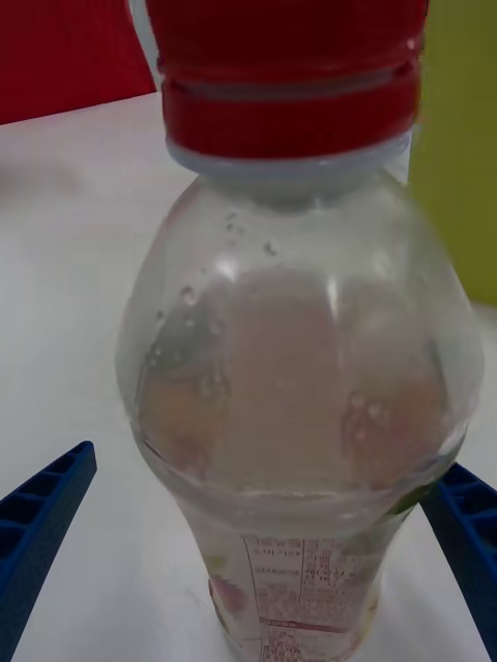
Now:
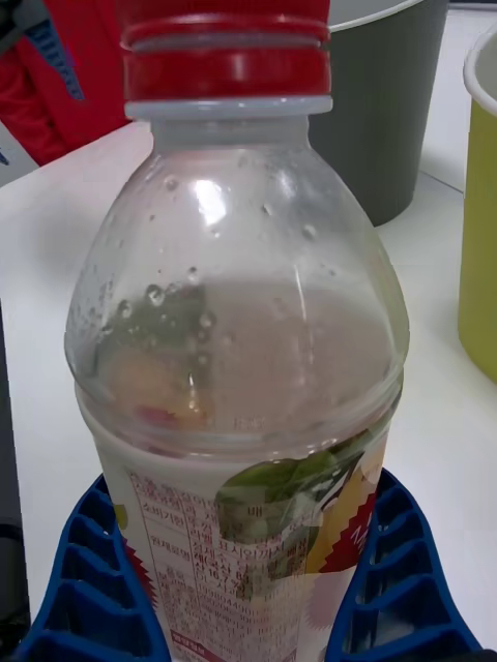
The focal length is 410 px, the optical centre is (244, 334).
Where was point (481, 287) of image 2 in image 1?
[434, 155]
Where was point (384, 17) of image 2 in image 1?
out of view
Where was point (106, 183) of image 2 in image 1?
[37, 145]
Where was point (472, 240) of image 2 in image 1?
[425, 100]
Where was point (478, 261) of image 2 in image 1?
[432, 121]
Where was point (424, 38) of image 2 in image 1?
out of view
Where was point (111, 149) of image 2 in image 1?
[48, 124]
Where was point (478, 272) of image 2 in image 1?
[431, 138]
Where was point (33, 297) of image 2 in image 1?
out of view
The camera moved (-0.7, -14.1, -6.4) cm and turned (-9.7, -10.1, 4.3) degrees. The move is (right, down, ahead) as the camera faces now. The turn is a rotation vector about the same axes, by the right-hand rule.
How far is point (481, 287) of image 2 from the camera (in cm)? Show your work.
In image 1: (434, 155)
Lens distortion: small
Without the rotation = (434, 155) rotated by (9.7, 10.1, -4.3) degrees = (537, 17)
Shift in y = 17 − 287 = -270 px
Pixels from centre = 17 − 334 = -317 px
Depth = (focal length × move down − pixels from centre × move ahead) ÷ shift = (410 × (-14.1) − (-317) × (-6.4)) ÷ (-270) = (-5781 − 2028.8) ÷ (-270) = -7809.8 ÷ (-270) = 28.9 cm
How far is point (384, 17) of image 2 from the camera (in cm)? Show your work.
In image 1: out of view, so can't triangulate
Depth by eye ≈ 31.5 cm
